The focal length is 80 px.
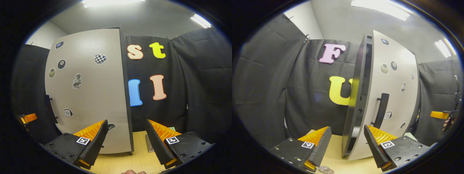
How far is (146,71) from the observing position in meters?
0.812

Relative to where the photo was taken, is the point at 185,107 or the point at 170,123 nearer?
the point at 185,107

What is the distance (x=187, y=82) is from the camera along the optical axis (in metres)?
0.568

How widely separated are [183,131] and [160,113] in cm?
47.2

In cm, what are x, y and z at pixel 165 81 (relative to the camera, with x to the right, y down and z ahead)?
(57.5, -7.7, 77.1)

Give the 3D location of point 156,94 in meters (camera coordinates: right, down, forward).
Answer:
(0.452, 0.094, 0.785)

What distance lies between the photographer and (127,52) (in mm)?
830

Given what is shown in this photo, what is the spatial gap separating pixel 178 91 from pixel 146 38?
0.916m

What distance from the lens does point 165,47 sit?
2.575ft

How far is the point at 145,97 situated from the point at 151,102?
116 millimetres

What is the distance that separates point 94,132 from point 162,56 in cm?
108.3

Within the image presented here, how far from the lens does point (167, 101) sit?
75.6cm

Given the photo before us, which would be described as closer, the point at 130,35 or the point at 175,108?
the point at 175,108

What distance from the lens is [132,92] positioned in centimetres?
80.0

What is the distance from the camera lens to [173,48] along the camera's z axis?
725mm

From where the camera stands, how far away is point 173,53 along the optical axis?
0.732 metres

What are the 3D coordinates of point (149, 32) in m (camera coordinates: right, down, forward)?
(0.466, -0.952, 0.811)

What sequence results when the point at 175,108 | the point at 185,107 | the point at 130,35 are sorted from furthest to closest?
the point at 130,35 → the point at 175,108 → the point at 185,107

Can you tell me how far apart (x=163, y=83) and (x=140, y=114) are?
0.503 m

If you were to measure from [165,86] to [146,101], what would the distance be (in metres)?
0.307

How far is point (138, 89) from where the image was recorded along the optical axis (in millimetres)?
801

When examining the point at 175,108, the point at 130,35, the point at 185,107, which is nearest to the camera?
the point at 185,107

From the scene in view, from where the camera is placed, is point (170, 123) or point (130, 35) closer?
point (170, 123)
